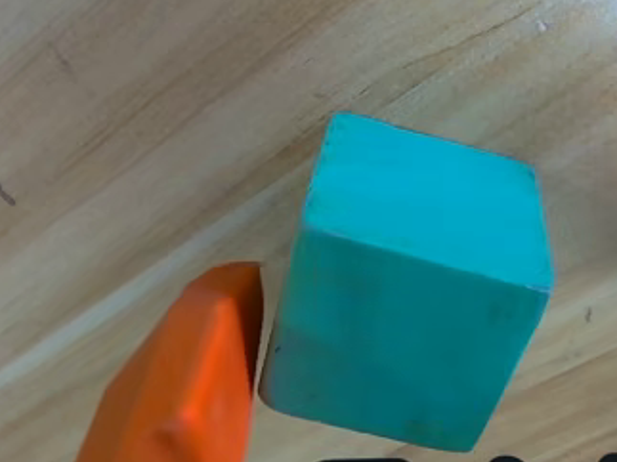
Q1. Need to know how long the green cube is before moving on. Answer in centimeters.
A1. 5.5cm

